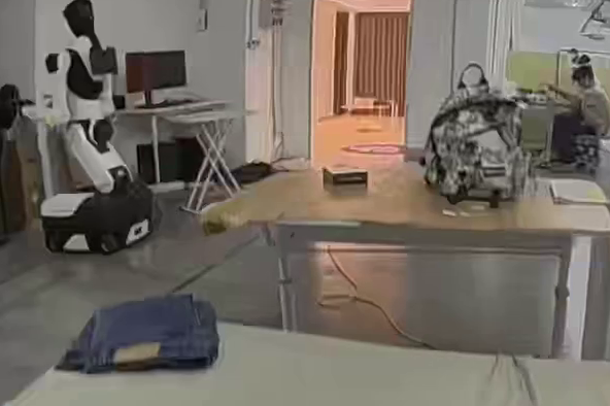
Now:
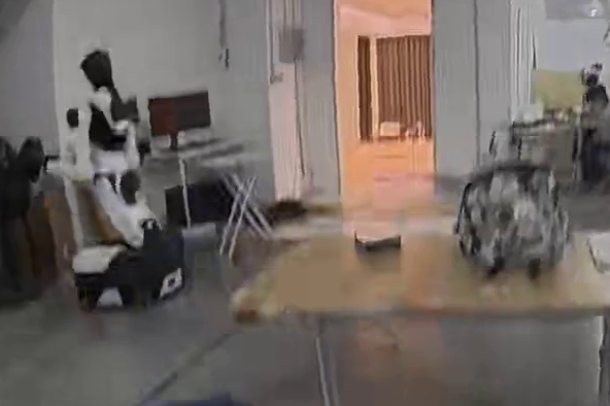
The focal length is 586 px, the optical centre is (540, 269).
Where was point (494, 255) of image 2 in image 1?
[457, 183]
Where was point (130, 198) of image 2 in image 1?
[102, 146]
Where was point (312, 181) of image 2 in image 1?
[283, 145]
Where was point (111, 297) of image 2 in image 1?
[78, 242]
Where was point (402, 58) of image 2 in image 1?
[379, 33]
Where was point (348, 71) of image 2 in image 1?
[326, 42]
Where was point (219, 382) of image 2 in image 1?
hidden
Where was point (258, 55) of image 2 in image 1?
[237, 18]
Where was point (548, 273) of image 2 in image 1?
[509, 203]
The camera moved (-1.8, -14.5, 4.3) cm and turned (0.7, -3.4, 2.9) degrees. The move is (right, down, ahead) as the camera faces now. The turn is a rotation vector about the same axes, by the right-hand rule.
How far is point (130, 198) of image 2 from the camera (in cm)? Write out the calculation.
Match in image 1: (102, 146)
Lens distortion: too large to triangulate
Depth by eye ≈ 304.5 cm
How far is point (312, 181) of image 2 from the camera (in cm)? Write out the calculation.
Match in image 1: (283, 145)
Lens distortion: too large to triangulate
Depth by eye ≈ 631.1 cm
